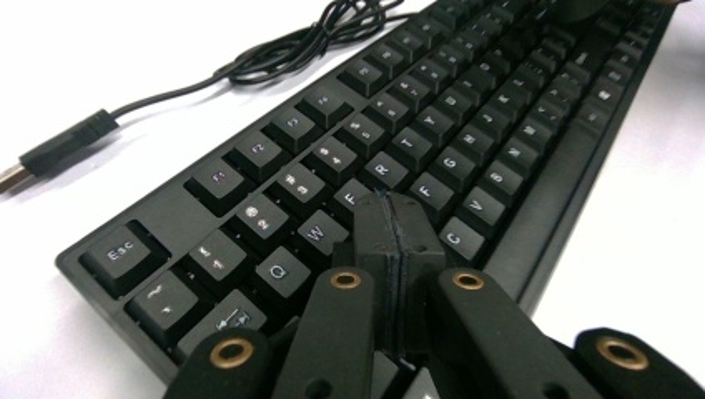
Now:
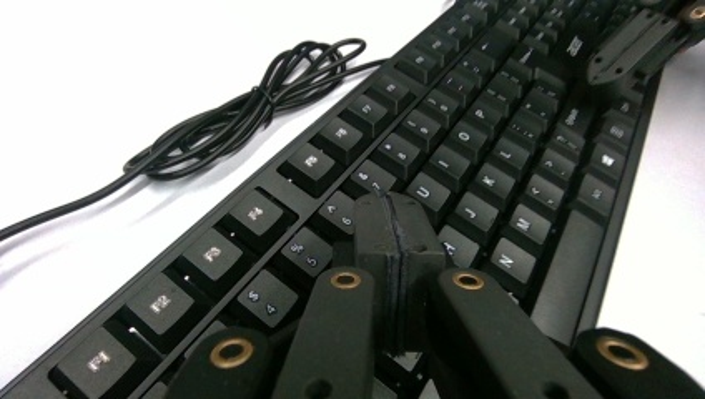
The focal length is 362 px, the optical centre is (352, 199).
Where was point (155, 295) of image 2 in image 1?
[251, 144]
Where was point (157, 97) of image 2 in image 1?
[231, 29]
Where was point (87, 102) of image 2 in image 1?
[176, 29]
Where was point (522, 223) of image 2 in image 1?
[529, 130]
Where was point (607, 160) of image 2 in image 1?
[604, 95]
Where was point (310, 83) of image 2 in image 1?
[359, 24]
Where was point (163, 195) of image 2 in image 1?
[242, 98]
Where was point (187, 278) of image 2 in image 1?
[271, 139]
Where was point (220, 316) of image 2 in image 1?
[296, 165]
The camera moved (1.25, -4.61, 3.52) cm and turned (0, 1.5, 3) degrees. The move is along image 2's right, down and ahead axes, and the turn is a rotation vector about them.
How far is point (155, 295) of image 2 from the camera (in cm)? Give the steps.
Match in image 1: (251, 144)
Lens distortion: small
Corrected for the turn = (251, 144) rotated by (0, -1.5, -3) degrees = (238, 149)
Shift in y = 149 - 295 = -146 px
Pixels from centre = 149 - 199 = -50 px
Depth = (focal length * move down - pixels from centre * move ahead) / shift = (362 * (-4.61) - (-50) * 3.52) / (-146) = (-1668.82 - (-176)) / (-146) = -1492.82 / (-146) = 10.2 cm
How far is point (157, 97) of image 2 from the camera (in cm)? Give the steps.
Match in image 1: (231, 29)
Lens distortion: small
Corrected for the turn = (231, 29) rotated by (0, -1.5, -3) degrees = (212, 34)
Shift in y = 34 - 97 = -63 px
Pixels from centre = 34 - 199 = -165 px
Depth = (focal length * move down - pixels from centre * move ahead) / shift = (362 * (-4.61) - (-165) * 3.52) / (-63) = (-1668.82 - (-580.8)) / (-63) = -1088.02 / (-63) = 17.3 cm
